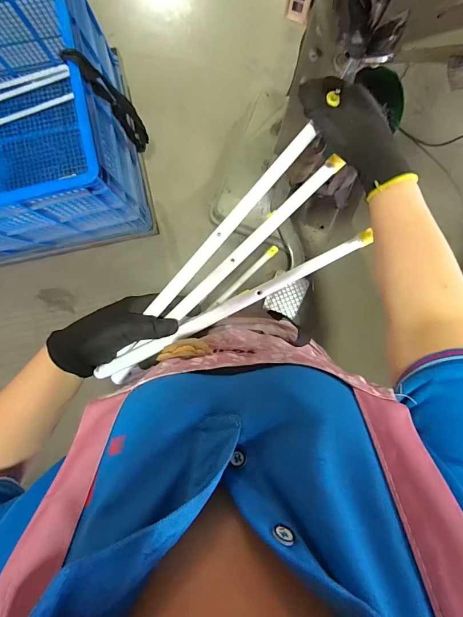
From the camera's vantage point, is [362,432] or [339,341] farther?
[339,341]

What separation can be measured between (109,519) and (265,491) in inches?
3.45

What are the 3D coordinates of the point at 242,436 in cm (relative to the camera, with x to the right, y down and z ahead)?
(0.7, 7.9, 21.9)

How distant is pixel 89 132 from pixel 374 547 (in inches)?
35.33

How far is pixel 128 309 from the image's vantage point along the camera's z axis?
41.5 cm

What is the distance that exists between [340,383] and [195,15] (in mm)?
1790

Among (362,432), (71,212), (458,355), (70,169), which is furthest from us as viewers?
(70,169)

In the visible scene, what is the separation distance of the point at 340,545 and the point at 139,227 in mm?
1306

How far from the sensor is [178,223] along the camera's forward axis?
5.015 ft

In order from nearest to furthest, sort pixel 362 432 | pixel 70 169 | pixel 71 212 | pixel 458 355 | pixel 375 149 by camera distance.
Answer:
pixel 362 432, pixel 458 355, pixel 375 149, pixel 71 212, pixel 70 169

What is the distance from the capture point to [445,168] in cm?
148.0

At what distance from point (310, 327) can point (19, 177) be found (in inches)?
52.32

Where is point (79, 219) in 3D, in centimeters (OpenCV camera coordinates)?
(-46.0, -27.0, 106.3)

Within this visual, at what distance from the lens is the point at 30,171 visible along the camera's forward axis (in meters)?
1.41

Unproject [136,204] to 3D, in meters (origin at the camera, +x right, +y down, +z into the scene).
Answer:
(-0.316, -0.346, 1.170)

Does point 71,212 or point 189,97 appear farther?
point 189,97

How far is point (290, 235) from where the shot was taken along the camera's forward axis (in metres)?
1.27

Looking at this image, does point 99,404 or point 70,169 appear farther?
point 70,169

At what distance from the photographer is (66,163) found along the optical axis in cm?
139.6

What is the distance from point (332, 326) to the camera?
4.735 ft

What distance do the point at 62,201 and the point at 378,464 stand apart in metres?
0.96

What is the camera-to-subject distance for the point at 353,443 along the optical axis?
0.702 feet

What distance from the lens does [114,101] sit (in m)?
0.98
